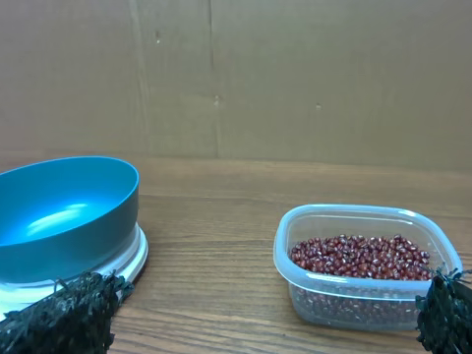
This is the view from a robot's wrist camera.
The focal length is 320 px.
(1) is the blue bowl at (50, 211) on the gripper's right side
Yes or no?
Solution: No.
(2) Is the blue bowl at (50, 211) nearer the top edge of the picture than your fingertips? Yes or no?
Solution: Yes.
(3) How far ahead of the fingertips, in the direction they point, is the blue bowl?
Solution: 9.8 inches or so.
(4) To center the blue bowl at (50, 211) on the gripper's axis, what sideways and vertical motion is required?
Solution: Move the gripper 10.4 inches left and 4.9 inches down.
